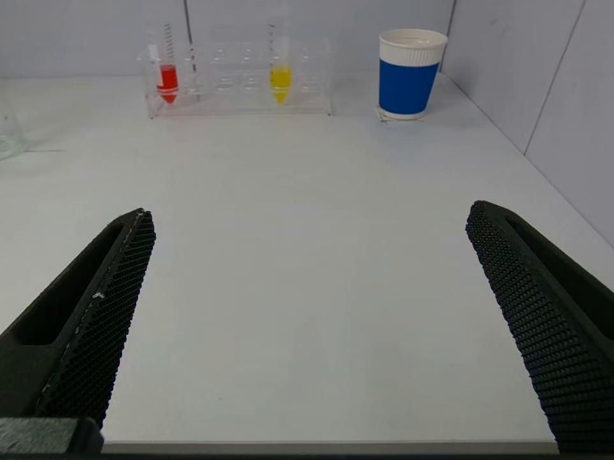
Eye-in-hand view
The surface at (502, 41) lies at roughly 50 cm from the camera.
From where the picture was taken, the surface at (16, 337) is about 7 cm away.
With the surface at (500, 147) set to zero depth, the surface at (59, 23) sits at 14 cm.
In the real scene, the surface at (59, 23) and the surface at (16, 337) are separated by 71 cm, point to point.
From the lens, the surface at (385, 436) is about 20 cm away.
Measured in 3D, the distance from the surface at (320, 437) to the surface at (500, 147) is 39 cm.
